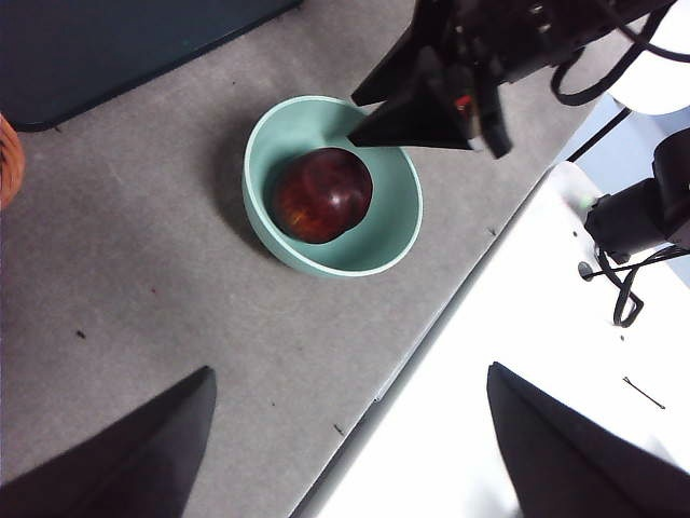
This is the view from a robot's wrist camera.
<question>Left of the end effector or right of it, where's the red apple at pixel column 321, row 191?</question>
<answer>The lateral correction needed for the red apple at pixel column 321, row 191 is to the left.</answer>
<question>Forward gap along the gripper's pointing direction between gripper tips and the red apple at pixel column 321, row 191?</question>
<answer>The along-axis distance from the fingertips to the red apple at pixel column 321, row 191 works out to 18.0cm.</answer>
